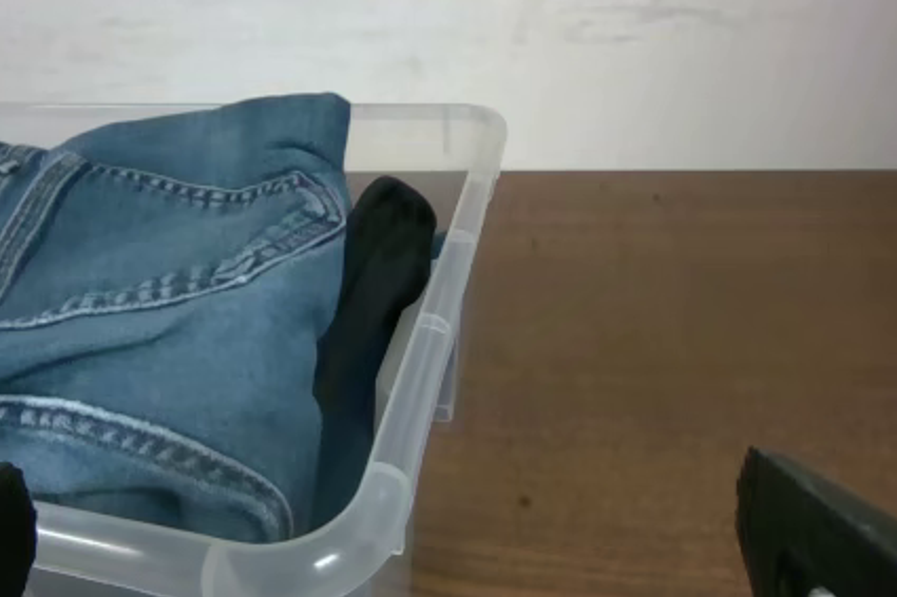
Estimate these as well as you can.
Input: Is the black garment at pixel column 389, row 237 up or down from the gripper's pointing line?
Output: Down
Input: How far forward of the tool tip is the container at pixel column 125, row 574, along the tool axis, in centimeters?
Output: Approximately 2.3 centimeters
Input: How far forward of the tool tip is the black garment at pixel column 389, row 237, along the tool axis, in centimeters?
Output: Approximately 18.2 centimeters
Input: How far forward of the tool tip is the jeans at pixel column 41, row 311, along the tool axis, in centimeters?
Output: Approximately 13.1 centimeters
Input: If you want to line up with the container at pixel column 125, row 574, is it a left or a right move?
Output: Left
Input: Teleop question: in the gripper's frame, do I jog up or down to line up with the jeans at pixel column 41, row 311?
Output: Down
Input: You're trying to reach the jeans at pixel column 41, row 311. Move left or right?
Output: Left
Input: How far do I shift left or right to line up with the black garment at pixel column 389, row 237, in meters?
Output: 0.012 meters right
